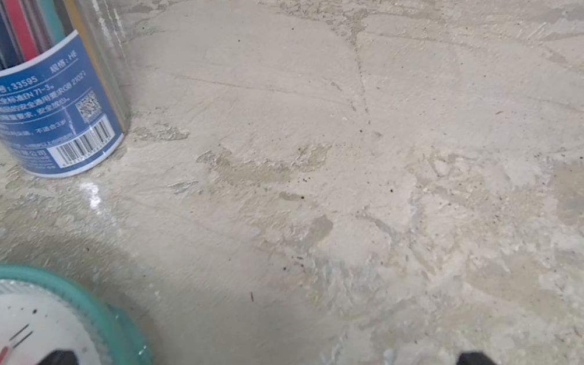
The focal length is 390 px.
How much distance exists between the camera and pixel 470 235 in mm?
182

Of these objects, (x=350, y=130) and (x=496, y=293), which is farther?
(x=350, y=130)

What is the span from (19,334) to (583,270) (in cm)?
22.1

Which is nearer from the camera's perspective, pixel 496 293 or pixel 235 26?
pixel 496 293

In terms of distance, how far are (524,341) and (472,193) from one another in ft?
0.206

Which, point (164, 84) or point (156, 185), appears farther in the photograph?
point (164, 84)

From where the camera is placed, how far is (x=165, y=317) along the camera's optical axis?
6.33 inches

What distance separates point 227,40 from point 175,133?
0.084m

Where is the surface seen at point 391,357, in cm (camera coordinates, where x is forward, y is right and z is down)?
(15.5, 3.7, 6.1)

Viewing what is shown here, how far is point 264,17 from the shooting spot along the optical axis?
279mm

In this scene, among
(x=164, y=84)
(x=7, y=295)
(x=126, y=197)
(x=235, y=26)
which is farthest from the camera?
(x=235, y=26)

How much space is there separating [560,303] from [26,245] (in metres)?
0.235

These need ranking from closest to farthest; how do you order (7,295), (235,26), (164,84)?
(7,295)
(164,84)
(235,26)

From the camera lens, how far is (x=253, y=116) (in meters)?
0.224

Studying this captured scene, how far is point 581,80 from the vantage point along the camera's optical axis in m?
0.238

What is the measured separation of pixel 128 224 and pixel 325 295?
0.321 ft

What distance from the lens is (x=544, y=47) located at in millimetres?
255

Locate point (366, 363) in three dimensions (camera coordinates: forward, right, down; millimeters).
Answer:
(153, 27, 62)

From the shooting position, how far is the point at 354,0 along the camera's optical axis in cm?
28.6

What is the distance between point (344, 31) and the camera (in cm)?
26.5

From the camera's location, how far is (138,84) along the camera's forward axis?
243 millimetres

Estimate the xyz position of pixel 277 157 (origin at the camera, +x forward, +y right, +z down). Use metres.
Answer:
(0.206, -0.009, -0.013)

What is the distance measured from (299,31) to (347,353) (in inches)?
7.73
